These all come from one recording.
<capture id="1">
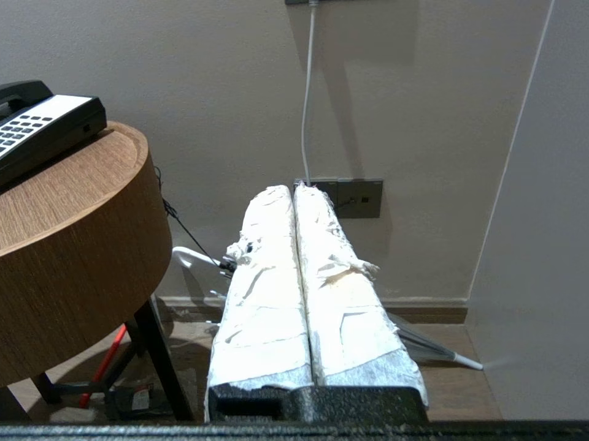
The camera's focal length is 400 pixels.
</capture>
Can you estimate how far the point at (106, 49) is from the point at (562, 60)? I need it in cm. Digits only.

70.8

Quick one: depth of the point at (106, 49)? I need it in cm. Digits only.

64.8

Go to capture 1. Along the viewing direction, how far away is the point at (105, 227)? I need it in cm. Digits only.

40.6

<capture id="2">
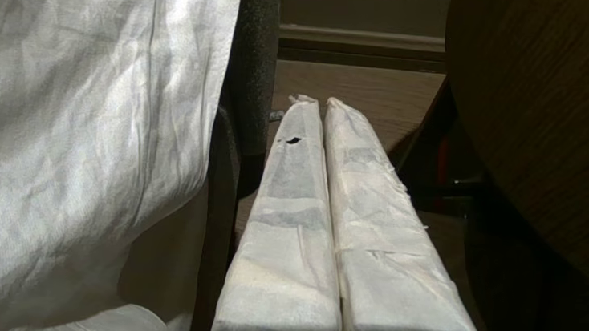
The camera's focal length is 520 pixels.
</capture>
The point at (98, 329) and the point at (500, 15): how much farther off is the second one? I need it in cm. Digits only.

8.4

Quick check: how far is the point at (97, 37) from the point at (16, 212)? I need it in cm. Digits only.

7.0

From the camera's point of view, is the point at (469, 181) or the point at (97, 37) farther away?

point at (469, 181)

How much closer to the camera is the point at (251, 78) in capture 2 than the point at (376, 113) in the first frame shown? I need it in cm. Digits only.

19.9

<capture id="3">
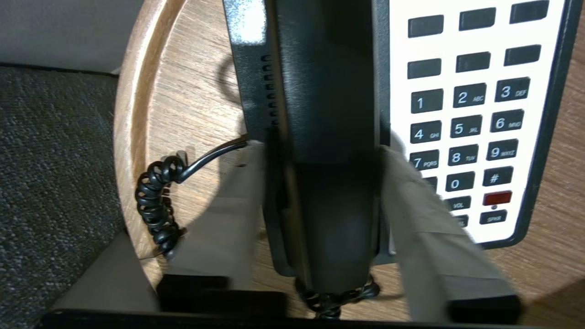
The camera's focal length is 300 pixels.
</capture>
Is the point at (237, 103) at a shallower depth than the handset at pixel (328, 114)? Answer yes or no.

No

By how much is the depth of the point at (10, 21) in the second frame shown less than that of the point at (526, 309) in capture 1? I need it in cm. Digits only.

55.9

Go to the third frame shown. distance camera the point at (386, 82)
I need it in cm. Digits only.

13.9

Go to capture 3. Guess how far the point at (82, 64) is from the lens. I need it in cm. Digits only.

49.4

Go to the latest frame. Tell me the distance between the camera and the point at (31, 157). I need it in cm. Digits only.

34.7

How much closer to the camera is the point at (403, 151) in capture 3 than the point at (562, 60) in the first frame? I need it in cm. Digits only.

44.9

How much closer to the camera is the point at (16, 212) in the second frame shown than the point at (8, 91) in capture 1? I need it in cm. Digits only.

37.0

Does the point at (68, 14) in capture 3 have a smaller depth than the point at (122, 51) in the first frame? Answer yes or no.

Yes

